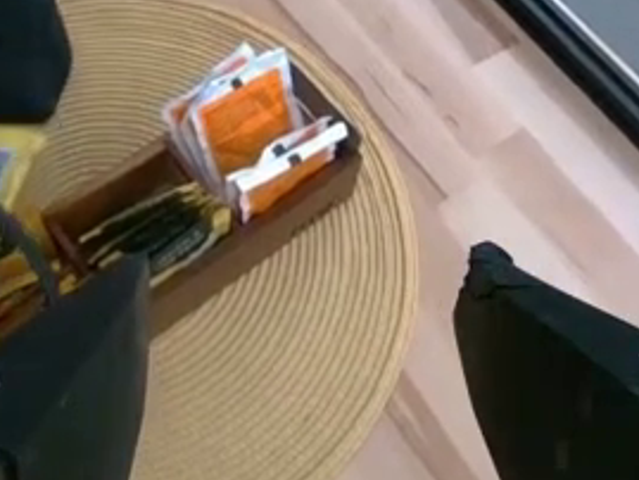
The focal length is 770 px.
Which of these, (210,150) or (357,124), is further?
(357,124)

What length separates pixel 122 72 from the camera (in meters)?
0.495

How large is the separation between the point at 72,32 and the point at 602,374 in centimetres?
49.5

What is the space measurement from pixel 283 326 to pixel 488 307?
345mm

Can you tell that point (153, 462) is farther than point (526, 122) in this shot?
No

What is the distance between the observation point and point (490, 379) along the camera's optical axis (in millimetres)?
99

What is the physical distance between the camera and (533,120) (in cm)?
51.3

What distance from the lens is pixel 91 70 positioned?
0.494 meters

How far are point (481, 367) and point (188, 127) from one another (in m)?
0.324

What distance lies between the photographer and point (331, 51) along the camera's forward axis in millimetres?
520

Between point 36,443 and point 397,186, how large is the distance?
0.428m

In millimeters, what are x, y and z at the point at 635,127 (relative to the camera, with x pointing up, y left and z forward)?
(73, -199, 508)

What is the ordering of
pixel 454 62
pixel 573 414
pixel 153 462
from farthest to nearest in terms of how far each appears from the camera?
pixel 454 62 → pixel 153 462 → pixel 573 414

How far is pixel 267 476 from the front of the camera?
40.7cm

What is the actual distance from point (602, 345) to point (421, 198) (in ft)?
1.328

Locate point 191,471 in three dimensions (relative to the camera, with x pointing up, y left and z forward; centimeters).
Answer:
(-11.8, 6.7, 40.4)

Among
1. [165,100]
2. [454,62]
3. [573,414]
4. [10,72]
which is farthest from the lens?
[454,62]

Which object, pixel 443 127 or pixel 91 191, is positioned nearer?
pixel 91 191

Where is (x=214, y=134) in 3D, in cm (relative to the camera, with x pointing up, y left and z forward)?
(5.7, 5.7, 41.1)

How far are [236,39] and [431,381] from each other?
0.828 feet

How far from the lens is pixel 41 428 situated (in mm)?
63

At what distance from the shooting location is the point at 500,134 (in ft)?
1.661

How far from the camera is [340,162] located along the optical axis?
420mm
